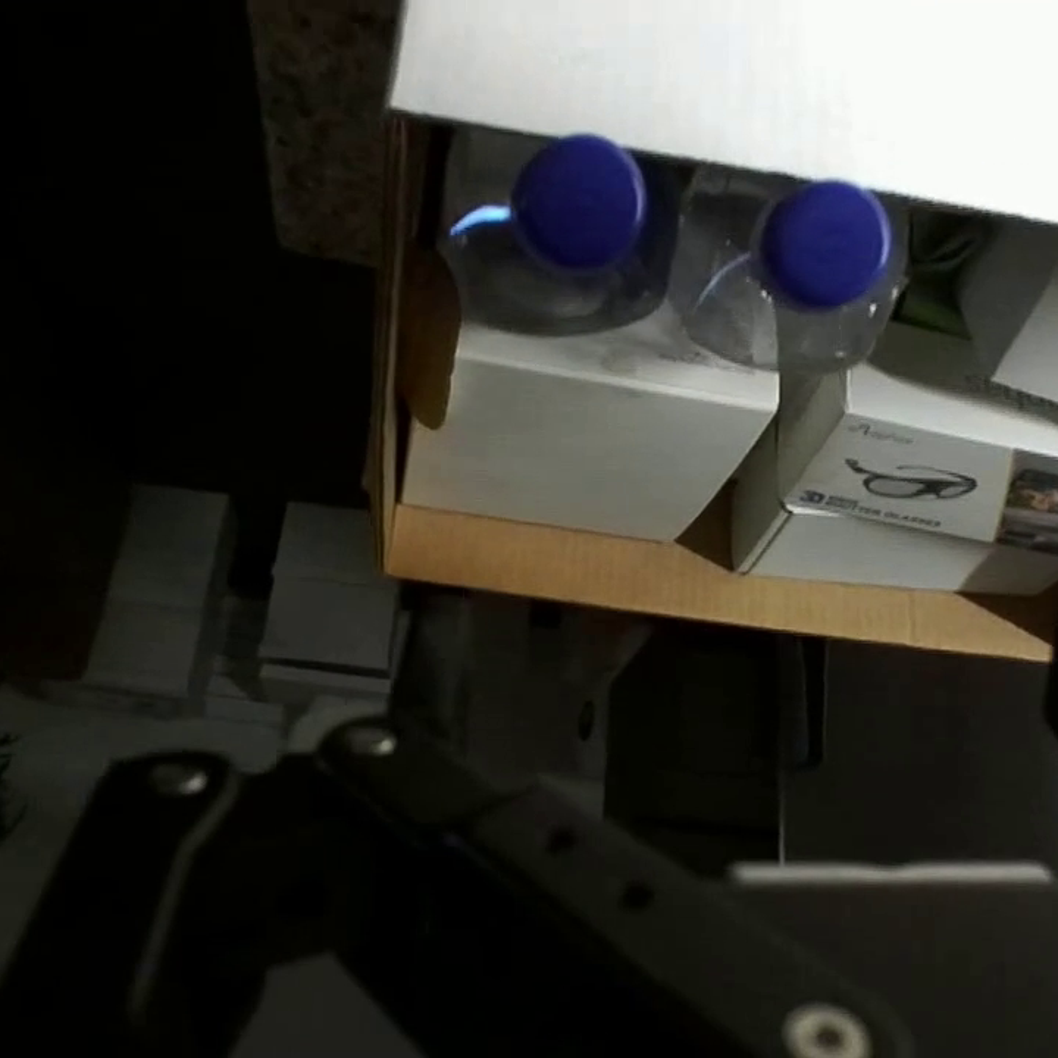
**How far off is the blue cap at (581, 196) from whoever took this picture?**
roughly 24.8 cm

**Planning a pinch grasp on the blue cap at (581, 196): how wide is it?**
roughly 3.1 cm

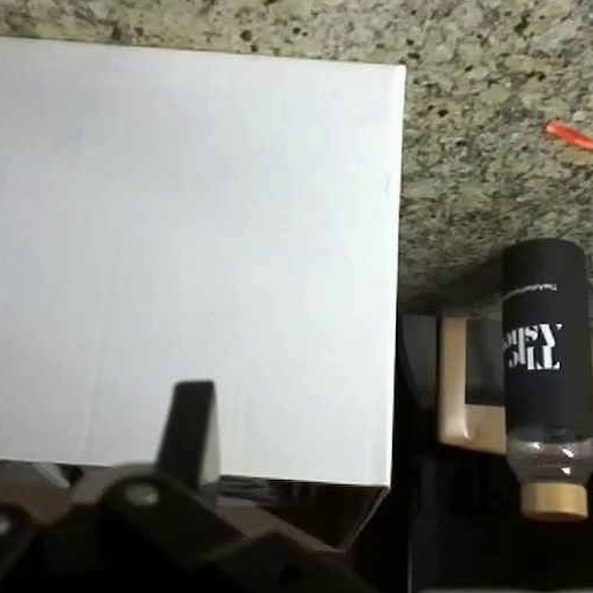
**How far off is the tan cap at (552, 501) from whoever took this picture?**
roughly 64.8 cm

**Planning a pinch grasp on the black-sleeved bottle at (547, 287): how wide is it?**
roughly 6.9 cm

